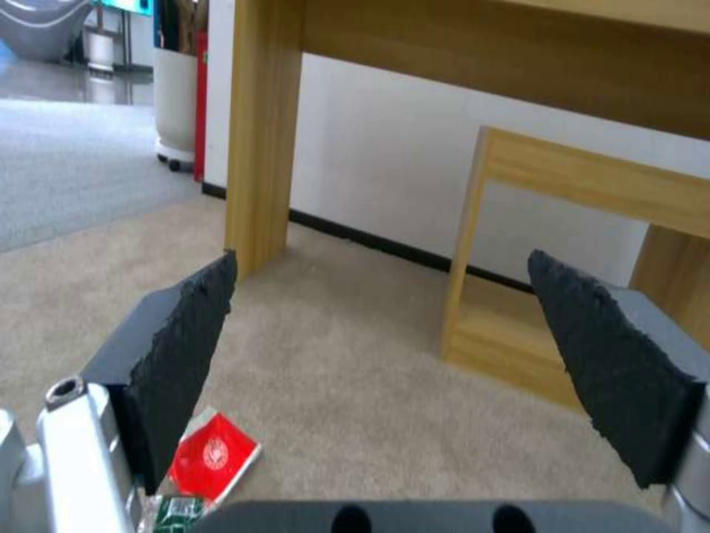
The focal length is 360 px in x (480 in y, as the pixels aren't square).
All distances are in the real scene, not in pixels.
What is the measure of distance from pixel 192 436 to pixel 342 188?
1147mm

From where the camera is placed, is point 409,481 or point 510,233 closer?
point 409,481

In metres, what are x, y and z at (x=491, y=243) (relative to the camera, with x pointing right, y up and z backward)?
(0.565, 0.077, -1.469)

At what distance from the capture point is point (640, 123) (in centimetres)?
102.6

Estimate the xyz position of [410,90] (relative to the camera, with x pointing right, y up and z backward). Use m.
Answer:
(0.227, 0.547, -1.456)

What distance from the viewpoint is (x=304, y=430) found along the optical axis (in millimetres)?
692

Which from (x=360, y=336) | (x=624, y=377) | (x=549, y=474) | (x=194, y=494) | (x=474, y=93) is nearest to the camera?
(x=624, y=377)

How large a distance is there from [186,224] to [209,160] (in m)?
0.406

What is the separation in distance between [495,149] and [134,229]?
120.7 centimetres

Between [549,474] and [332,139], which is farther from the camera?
[332,139]

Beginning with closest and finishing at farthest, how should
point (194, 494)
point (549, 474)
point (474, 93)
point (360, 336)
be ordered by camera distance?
point (194, 494), point (549, 474), point (360, 336), point (474, 93)

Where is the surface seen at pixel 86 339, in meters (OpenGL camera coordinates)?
(-0.585, -0.115, -0.773)

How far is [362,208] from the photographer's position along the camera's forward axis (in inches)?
62.36

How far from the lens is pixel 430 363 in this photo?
961mm

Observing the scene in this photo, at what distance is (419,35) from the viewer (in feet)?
3.692

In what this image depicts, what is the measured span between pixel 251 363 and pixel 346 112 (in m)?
0.995

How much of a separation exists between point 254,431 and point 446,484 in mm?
363

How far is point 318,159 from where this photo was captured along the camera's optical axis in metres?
1.596

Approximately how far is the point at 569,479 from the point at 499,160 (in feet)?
1.753

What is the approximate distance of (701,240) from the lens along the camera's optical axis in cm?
84.9

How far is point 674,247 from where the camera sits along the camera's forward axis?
3.072 ft

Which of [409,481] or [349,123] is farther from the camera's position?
[349,123]

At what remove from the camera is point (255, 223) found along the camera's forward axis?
1.157 metres
